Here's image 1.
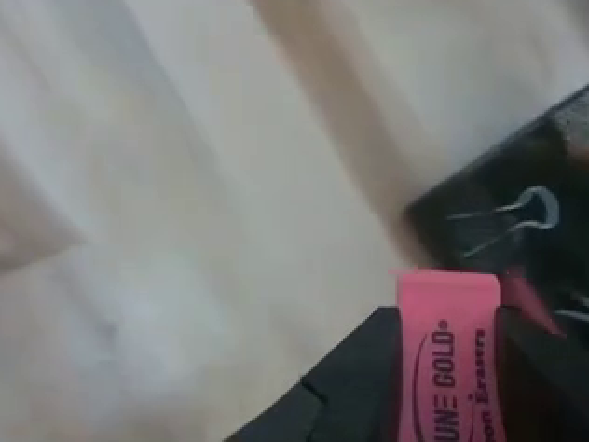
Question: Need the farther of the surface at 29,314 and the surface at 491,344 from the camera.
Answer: The surface at 29,314.

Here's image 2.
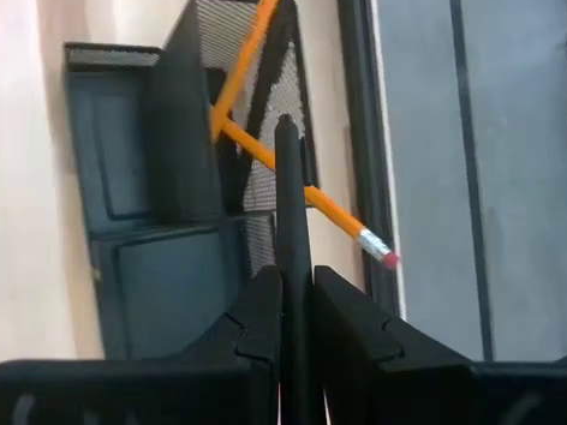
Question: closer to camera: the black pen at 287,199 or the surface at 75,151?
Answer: The black pen at 287,199.

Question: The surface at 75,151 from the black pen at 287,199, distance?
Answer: 168 mm.

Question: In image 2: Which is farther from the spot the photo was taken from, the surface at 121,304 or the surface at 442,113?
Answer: The surface at 442,113.

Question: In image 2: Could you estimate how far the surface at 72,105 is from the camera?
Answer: 222 mm.

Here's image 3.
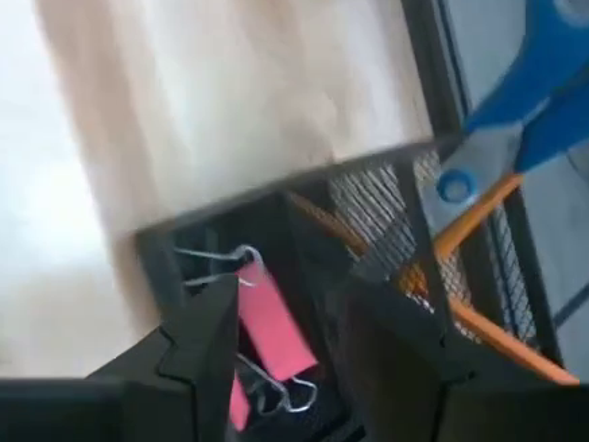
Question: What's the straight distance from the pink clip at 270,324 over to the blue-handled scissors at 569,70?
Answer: 129 mm.

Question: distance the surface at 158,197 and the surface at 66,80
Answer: 58 mm.

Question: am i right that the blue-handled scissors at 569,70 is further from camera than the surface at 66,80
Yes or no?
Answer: No.

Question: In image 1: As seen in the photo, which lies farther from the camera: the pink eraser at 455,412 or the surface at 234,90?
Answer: The surface at 234,90.

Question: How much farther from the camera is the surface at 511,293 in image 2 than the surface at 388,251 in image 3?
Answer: 1700 mm.

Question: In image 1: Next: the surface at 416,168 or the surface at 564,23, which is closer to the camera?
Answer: The surface at 416,168.

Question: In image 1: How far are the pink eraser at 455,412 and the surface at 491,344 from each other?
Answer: 14 mm.

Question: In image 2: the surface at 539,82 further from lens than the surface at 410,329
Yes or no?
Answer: Yes.

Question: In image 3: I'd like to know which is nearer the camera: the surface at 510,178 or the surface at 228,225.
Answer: The surface at 510,178.

